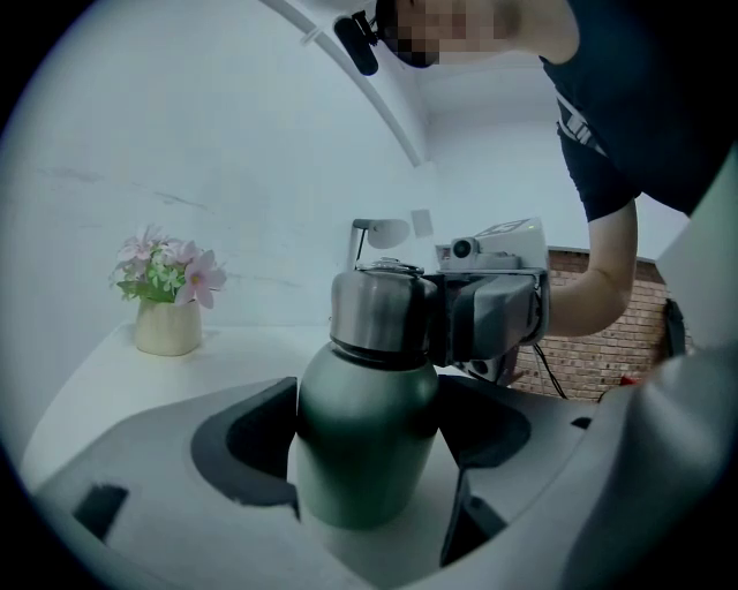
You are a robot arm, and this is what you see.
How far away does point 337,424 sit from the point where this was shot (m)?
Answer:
0.077 m.
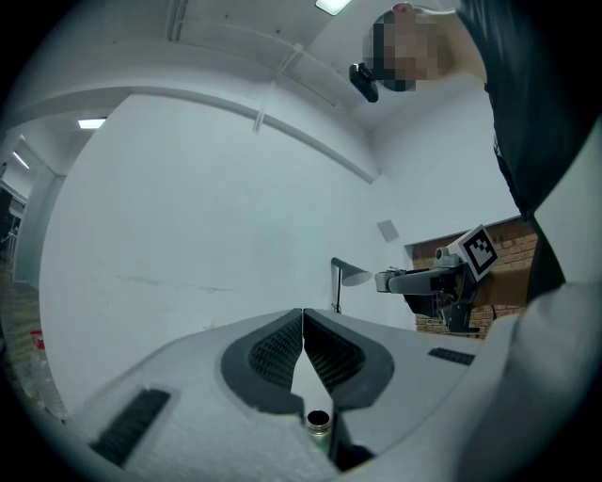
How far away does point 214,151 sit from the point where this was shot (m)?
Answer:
0.625 m.
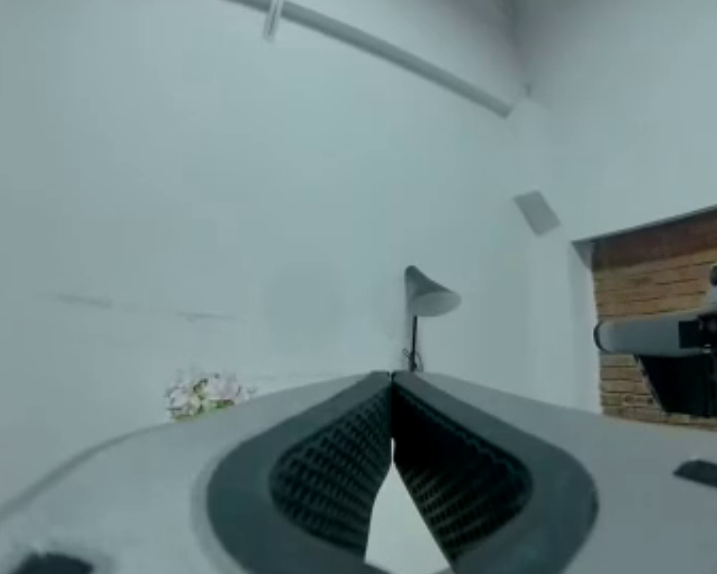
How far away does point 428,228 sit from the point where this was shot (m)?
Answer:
1.140 m.
